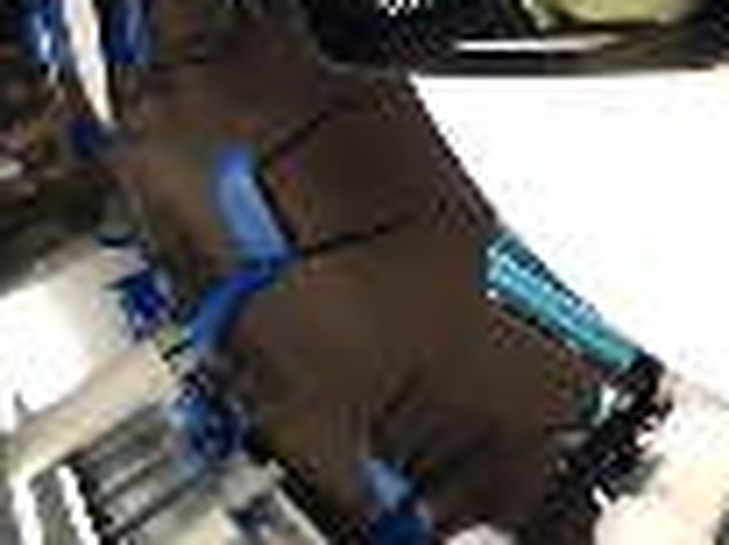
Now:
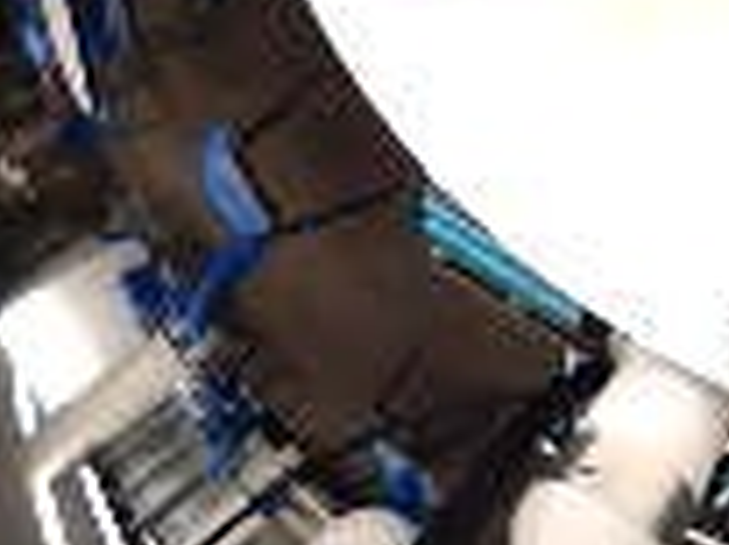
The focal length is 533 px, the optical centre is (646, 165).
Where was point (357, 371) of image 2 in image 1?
[354, 392]
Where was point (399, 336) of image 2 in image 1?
[401, 360]
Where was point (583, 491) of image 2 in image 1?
[656, 505]
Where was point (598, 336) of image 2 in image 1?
[650, 377]
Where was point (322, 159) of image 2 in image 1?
[335, 183]
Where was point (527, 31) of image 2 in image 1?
[630, 134]
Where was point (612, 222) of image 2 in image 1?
[686, 288]
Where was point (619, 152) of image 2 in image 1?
[700, 234]
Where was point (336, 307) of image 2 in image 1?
[337, 328]
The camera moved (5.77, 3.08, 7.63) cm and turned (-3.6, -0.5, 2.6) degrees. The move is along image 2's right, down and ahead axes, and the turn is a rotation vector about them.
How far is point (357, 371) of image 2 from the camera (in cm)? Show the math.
Same point in image 1: (354, 392)
Lens distortion: too large to triangulate
Depth ≈ 300.7 cm
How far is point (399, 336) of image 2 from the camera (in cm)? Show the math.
Same point in image 1: (401, 360)
Lens distortion: too large to triangulate
Depth ≈ 241.6 cm
